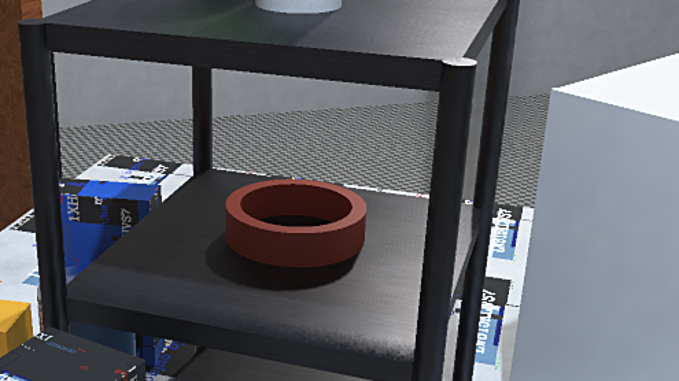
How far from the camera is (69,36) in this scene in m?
0.498

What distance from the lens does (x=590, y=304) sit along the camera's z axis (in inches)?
27.84

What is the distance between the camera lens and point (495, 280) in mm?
1017

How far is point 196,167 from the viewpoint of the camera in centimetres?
76.9

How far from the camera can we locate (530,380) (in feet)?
2.501

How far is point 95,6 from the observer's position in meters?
0.544

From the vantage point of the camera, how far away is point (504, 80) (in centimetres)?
68.5

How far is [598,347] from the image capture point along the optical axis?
710mm

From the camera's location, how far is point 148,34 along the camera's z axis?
48.6 centimetres
